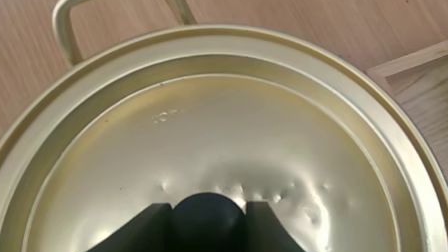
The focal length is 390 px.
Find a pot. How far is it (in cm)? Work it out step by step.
Pixel: (244, 113)
Endpoints: (7, 132), (447, 188)
Apparent size = √((447 − 7)² + (188 − 132)²) = 444 px
Real size ≈ 16.2 cm
Distance from the camera = focal length × real size / apparent size = 390 × 16.2 / 444 = 14.2 cm
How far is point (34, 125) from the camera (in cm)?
14.3
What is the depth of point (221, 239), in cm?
11.7
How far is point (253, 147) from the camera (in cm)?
14.5
